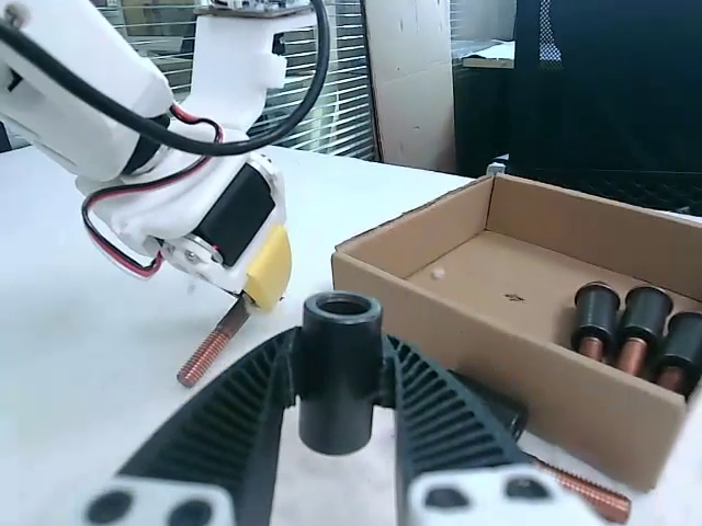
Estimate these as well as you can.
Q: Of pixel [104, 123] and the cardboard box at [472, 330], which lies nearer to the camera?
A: pixel [104, 123]
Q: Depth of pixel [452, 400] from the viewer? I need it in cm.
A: 10.1
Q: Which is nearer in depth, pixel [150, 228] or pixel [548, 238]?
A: pixel [150, 228]
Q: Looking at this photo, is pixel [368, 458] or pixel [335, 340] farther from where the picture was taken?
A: pixel [368, 458]
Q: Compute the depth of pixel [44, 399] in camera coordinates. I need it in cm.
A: 24.4
